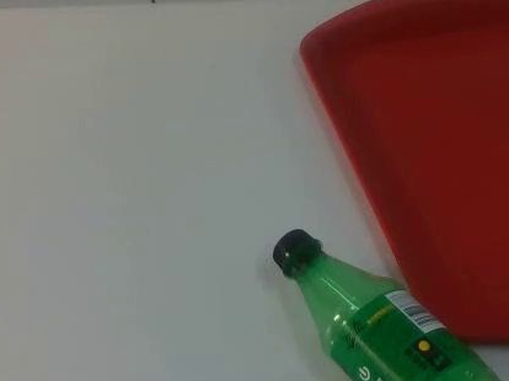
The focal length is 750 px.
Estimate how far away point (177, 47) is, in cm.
67.9
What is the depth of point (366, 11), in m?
0.663
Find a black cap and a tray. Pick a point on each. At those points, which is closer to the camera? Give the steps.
Black cap: at (298, 247), depth ≈ 47.2 cm
Tray: at (481, 106), depth ≈ 61.4 cm
Comparison: 47.2 < 61.4
Answer: black cap
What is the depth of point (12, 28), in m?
0.703
